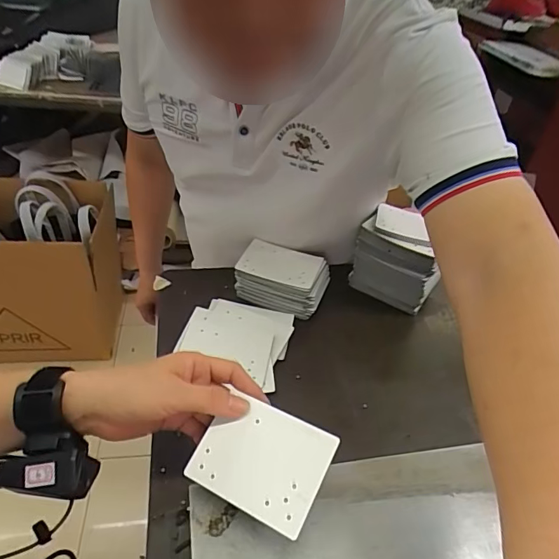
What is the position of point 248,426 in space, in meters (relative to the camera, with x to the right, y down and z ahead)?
(-0.025, 0.119, 0.367)

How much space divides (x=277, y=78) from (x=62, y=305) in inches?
49.37

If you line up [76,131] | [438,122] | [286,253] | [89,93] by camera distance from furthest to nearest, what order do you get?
1. [76,131]
2. [89,93]
3. [286,253]
4. [438,122]

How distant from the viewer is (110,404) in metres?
0.338

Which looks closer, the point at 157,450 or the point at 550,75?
the point at 157,450

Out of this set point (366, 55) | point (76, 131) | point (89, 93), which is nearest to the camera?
point (366, 55)

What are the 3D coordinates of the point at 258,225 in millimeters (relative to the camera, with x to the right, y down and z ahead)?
(-29, -74, 626)

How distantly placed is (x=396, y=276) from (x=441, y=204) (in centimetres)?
20.3

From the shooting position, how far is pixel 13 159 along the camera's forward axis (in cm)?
190.5

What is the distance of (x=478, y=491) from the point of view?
399 millimetres

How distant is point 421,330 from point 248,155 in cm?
32.7

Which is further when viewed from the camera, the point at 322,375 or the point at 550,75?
the point at 550,75

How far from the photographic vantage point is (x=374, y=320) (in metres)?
0.603

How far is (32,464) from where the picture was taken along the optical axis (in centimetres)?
33.2

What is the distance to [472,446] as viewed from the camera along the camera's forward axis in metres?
0.434

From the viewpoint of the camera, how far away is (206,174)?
0.641 metres

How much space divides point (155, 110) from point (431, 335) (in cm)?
46.9

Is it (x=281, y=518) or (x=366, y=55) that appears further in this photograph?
(x=366, y=55)

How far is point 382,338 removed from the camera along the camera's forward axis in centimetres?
57.9

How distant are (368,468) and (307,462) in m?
0.094

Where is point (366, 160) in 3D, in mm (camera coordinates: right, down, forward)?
(95, -129, 490)

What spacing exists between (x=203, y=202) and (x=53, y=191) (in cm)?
102.8

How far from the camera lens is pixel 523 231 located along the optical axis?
344 millimetres
